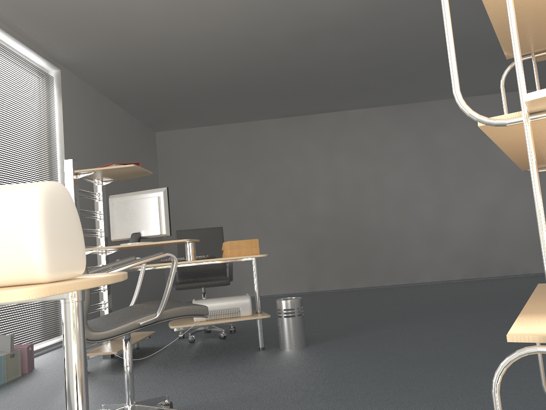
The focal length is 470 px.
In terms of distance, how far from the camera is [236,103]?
7088 mm

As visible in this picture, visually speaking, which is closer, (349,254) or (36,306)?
(36,306)

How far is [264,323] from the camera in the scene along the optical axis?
4.97 metres

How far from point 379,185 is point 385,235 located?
82cm

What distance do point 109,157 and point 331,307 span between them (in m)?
3.47

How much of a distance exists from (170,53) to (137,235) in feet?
8.08

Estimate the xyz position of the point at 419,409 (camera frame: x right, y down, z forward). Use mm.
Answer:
(647, 901, 2089)

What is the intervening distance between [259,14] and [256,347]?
3.03 metres

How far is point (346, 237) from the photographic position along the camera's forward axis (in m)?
7.81

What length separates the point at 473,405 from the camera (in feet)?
6.81

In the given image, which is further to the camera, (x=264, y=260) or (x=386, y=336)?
(x=264, y=260)

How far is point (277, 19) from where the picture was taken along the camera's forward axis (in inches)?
182

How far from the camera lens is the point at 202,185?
26.6ft

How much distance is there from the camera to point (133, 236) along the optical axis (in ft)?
11.8

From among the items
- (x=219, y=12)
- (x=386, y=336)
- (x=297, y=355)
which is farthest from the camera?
(x=219, y=12)

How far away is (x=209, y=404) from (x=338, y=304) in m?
3.85

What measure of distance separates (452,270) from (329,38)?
441cm

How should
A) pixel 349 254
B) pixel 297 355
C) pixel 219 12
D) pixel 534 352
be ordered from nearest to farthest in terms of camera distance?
pixel 534 352, pixel 297 355, pixel 219 12, pixel 349 254

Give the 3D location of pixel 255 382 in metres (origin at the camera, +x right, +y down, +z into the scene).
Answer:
(-0.10, 1.03, 2.75)

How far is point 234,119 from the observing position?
26.0 ft

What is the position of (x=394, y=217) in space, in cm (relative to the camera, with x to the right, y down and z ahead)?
(200, 21, 777)

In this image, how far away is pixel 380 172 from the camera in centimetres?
786

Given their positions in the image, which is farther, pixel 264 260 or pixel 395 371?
pixel 264 260
